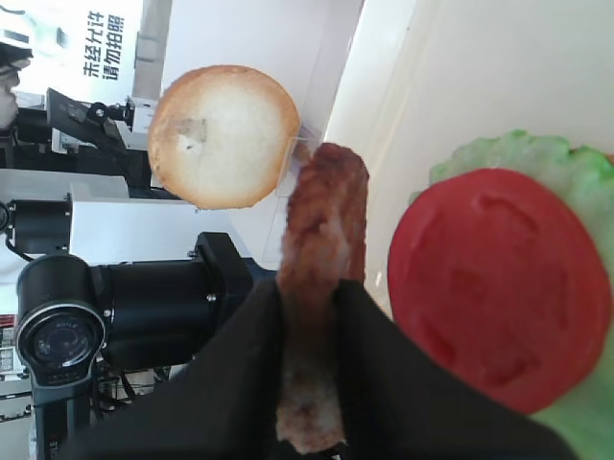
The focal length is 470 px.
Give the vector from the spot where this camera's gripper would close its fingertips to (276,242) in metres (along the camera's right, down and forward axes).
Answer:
(-0.024, -0.004, 0.221)

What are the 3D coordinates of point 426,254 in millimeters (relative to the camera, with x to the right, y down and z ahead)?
(44, 15, 178)

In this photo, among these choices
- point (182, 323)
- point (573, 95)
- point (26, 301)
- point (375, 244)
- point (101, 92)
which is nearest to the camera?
point (573, 95)

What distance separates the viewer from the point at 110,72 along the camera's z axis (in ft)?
8.53

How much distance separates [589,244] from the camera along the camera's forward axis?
131 millimetres

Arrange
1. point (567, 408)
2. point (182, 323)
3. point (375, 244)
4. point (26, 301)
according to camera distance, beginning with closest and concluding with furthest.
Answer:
point (567, 408) → point (375, 244) → point (26, 301) → point (182, 323)

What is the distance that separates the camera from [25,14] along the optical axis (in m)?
2.35

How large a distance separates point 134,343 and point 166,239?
0.56m

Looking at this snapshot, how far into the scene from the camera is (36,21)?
2.38 m

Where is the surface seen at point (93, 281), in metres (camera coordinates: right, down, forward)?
(-0.187, 0.058, 0.408)

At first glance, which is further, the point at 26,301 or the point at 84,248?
the point at 84,248

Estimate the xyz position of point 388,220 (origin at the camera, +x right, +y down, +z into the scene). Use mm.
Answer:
(41, 3, 245)

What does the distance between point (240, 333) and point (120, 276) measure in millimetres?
358

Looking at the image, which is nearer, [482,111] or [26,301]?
[482,111]

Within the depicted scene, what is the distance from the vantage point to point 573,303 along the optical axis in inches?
5.15

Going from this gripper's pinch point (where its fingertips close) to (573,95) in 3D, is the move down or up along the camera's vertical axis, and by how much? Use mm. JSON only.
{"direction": "up", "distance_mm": 66}

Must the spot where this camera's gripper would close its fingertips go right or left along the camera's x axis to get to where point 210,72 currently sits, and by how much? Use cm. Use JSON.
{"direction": "left", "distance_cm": 5.6}

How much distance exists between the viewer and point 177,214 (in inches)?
37.46

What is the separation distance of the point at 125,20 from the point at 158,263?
8.190 feet

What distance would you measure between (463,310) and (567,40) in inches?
3.97

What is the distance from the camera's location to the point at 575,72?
0.532 ft

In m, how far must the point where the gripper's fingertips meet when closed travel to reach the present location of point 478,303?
0.07

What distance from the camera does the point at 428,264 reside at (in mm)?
177

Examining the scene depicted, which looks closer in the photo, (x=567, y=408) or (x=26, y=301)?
(x=567, y=408)

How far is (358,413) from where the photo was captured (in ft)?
0.27

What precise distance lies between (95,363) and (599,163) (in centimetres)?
40.4

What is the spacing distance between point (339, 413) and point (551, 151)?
0.10 meters
